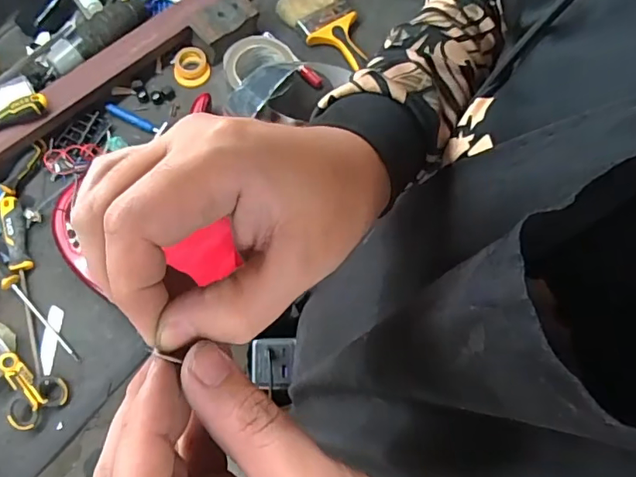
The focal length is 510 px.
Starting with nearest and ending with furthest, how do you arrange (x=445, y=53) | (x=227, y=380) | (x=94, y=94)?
(x=227, y=380) < (x=445, y=53) < (x=94, y=94)

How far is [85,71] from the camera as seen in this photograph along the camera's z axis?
77.5 cm

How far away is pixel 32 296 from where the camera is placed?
0.700m

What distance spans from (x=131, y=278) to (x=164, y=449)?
0.059 metres

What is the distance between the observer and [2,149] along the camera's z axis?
693 millimetres

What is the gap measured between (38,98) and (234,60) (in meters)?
0.300

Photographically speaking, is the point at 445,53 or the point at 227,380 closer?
the point at 227,380

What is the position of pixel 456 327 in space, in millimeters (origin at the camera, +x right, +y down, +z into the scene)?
(50, 33, 198)

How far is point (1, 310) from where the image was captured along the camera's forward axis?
68.7 cm

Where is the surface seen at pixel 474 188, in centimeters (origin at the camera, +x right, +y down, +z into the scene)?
(7.6, -2.5, 26.6)

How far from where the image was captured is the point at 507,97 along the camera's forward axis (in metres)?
0.264

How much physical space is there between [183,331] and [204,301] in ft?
0.048

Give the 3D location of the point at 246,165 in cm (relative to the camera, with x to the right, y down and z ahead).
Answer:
(-2.7, -2.7, 18.6)

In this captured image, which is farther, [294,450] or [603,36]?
[603,36]

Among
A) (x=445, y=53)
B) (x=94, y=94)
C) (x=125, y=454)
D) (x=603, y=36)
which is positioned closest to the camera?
(x=125, y=454)

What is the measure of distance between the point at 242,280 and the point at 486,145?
14.4 cm

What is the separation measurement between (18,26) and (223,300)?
36.04 inches

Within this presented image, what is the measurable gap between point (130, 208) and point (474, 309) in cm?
12.4

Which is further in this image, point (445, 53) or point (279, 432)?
point (445, 53)

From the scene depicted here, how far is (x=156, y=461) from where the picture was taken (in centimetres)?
16.3

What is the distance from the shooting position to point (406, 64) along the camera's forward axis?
308 mm

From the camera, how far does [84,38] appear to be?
0.792 metres

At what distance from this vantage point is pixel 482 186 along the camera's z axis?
261 mm
